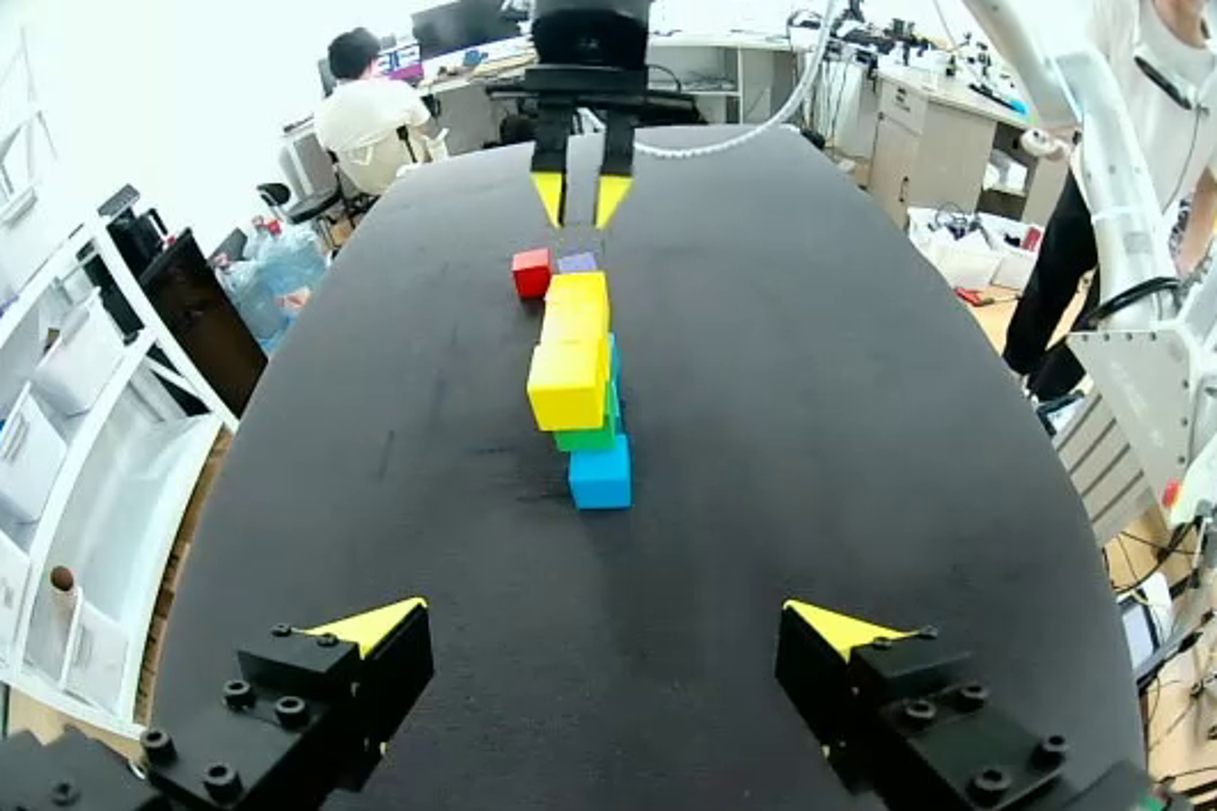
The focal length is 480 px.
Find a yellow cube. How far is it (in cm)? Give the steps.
Location: (567, 374)
Opposite edges: (568, 342), (568, 429)
Apparent span = 429 - 342 = 87 px
Physical span ~ 4.0 cm
Depth = focal length * physical span / apparent span = 480 * 4.0 / 87 = 22.1 cm
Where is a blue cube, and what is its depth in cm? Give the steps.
Location: (597, 473)
Opposite edges: (569, 475), (628, 471)
Apparent span = sqrt((628 - 569)**2 + (475 - 471)**2) = 59 px
Physical span ~ 3.1 cm
Depth = focal length * physical span / apparent span = 480 * 3.1 / 59 = 25.2 cm
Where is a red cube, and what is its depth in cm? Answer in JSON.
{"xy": [537, 262], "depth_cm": 38.5}
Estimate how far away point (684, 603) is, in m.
0.230
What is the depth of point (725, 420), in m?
0.299
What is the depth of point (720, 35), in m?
1.864
